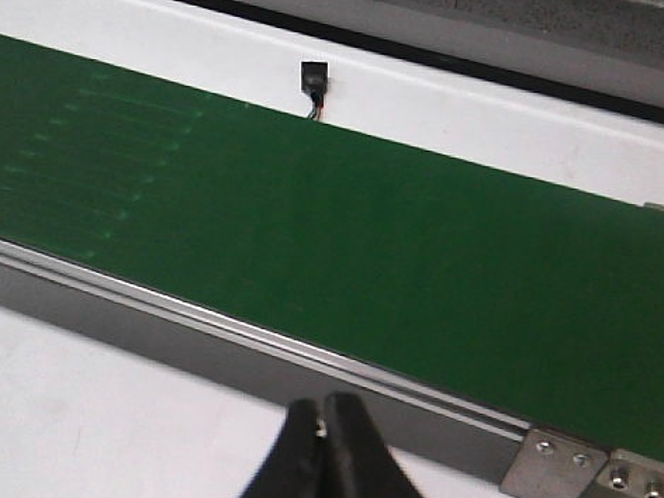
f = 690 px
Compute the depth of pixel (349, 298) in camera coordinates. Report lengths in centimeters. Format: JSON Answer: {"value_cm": 33.3}
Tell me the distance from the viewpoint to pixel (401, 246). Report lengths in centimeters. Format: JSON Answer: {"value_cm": 35.4}
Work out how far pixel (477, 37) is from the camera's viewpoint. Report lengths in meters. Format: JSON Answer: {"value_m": 0.535}
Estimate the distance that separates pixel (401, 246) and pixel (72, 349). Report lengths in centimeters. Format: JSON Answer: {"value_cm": 19.5}
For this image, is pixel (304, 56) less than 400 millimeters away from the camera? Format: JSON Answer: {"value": false}
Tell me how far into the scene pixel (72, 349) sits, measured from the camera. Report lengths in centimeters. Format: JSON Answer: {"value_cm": 39.1}
